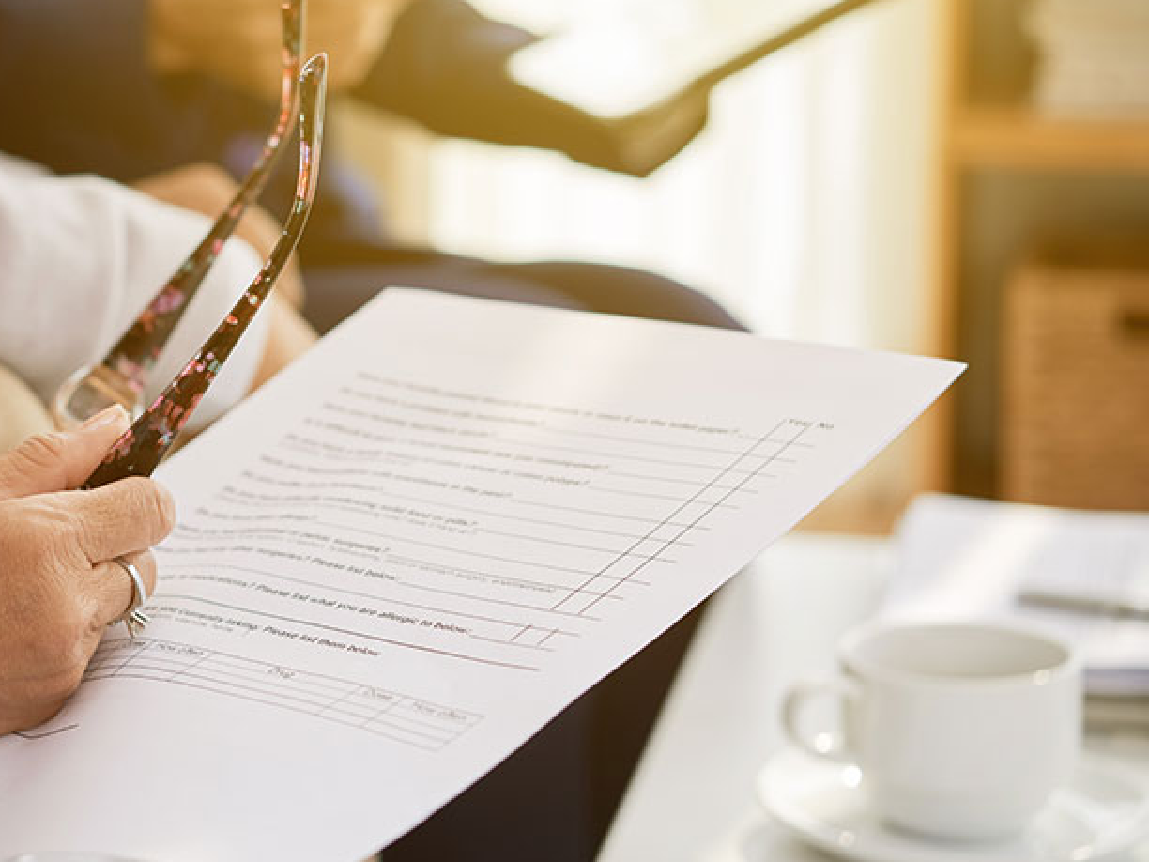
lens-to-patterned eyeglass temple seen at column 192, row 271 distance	930 millimetres.
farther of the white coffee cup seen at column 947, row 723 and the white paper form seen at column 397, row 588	The white coffee cup.
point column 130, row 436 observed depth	822 millimetres.
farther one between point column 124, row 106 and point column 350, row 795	Point column 124, row 106.
